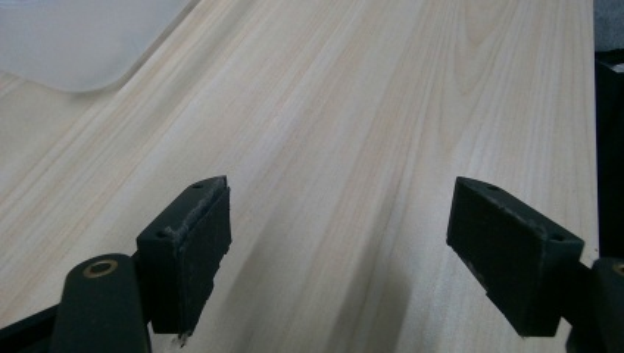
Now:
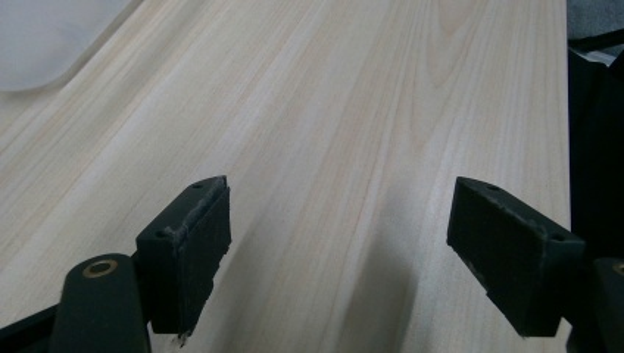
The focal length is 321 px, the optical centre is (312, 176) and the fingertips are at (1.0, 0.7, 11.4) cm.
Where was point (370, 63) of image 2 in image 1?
[399, 71]
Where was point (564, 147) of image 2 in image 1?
[591, 154]
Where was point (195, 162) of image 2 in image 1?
[237, 159]
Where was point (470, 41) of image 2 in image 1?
[496, 52]
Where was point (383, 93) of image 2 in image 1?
[412, 99]
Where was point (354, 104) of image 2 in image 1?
[385, 109]
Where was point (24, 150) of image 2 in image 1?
[86, 144]
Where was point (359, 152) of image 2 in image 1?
[390, 153]
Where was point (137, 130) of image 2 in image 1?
[185, 128]
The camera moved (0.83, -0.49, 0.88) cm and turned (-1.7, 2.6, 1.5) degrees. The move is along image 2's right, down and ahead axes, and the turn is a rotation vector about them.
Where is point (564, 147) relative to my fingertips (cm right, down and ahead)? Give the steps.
Same point in image 1: (591, 154)
Lens distortion: small
Corrected for the turn = (591, 154) rotated by (1.7, -2.6, -1.5) degrees = (566, 139)
Parallax in y = 139 − 147 = -8 px, too small to triangulate
Depth by eye ≈ 15.3 cm
Right of the camera ≈ 12.2 cm
Down from the camera ≈ -1.4 cm
Offset = (right, down, depth) − fingertips = (12.2, -1.4, 15.3) − (1.0, 0.7, 11.4) = (11.2, -2.1, 3.9) cm
Would the fingertips close on that exact spot? no
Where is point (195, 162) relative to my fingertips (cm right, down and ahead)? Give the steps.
Same point in image 1: (237, 159)
Lens distortion: small
Corrected for the turn = (237, 159) rotated by (1.7, -2.6, -1.5) degrees = (221, 151)
Parallax in x = 221 − 195 = 26 px
Pixels from centre = 221 − 312 = -91 px
Depth = (focal length × move right − pixels from centre × move ahead) ÷ parallax = (321 × 0.83 − (-91) × 0.88) ÷ 26 = (266.43 − (-80.08)) ÷ 26 = 346.51 ÷ 26 = 13.3 cm
Right of the camera = (x − centre x) × depth ÷ focal length = (195 − 312) × 13.3 ÷ 321 = -4.8 cm
Down from the camera = (y − centre y) × depth ÷ focal length = (162 − 176) × 13.3 ÷ 321 = -0.6 cm
Offset = (right, down, depth) − fingertips = (-4.8, -0.6, 13.3) − (1.0, 0.7, 11.4) = (-5.8, -1.3, 1.9) cm
Would the fingertips close on that exact spot? no
